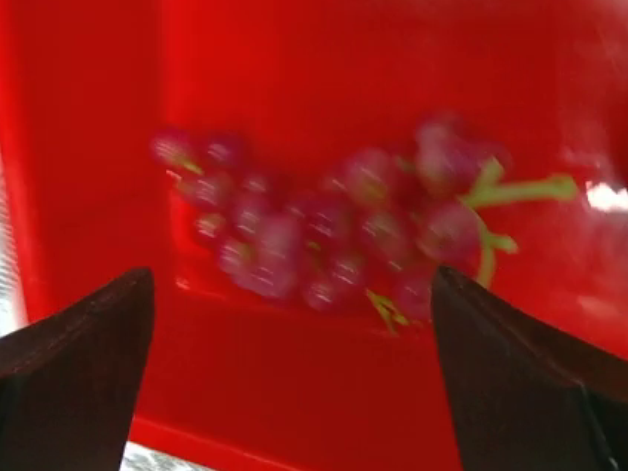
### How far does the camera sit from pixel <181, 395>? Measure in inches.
8.3 in.

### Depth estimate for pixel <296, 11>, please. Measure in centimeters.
20.2 cm.

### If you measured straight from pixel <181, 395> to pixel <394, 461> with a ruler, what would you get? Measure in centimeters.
7.7 cm.

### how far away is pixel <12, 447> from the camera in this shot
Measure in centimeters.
8.1 cm.

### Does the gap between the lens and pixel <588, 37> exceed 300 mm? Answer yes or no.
No.

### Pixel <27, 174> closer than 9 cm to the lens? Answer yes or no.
No.

